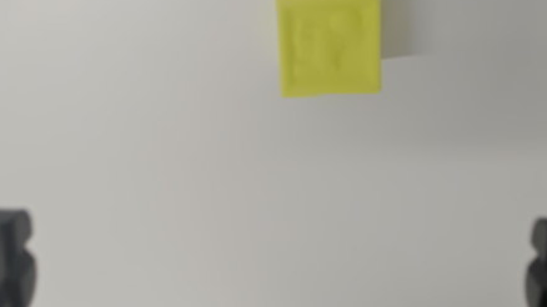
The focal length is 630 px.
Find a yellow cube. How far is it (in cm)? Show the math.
Position in the image: (329, 16)
Edge pixels: (280, 38), (380, 33)
Span in pixels = √((380 − 280)² + (38 − 33)²) = 100 px
Physical span ≈ 5.2 cm
Depth = focal length × physical span ÷ span in pixels = 630 × 5.2 ÷ 100 = 32.8 cm
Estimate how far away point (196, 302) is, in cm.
43.8
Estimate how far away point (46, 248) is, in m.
0.425
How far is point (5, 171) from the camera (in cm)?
40.9
